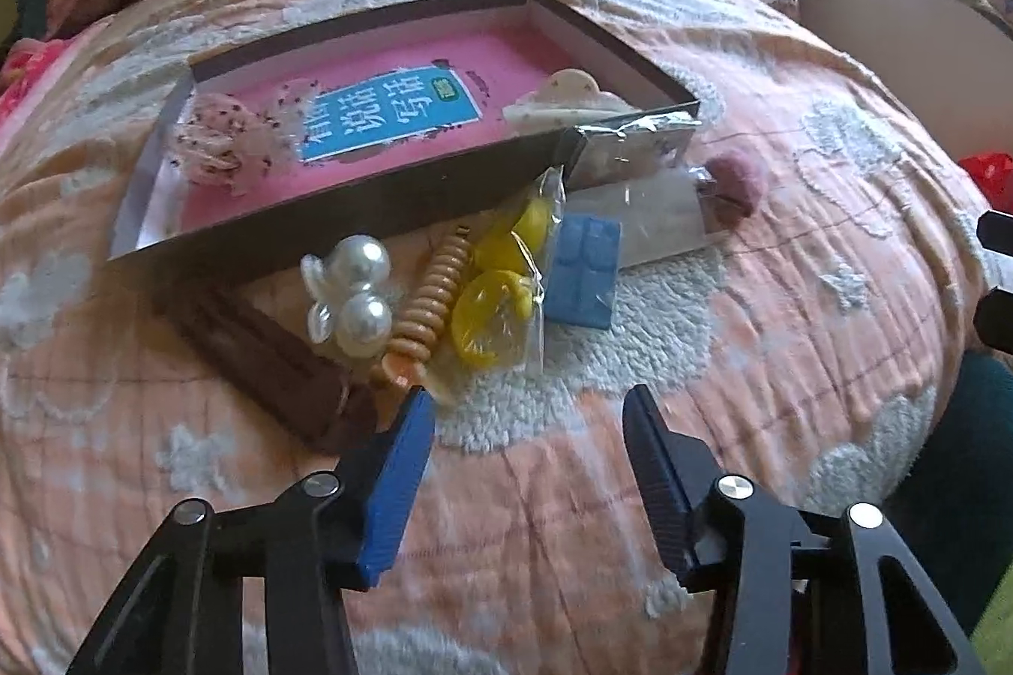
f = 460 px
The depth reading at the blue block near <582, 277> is 0.17 m.
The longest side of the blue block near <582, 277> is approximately 0.04 m.
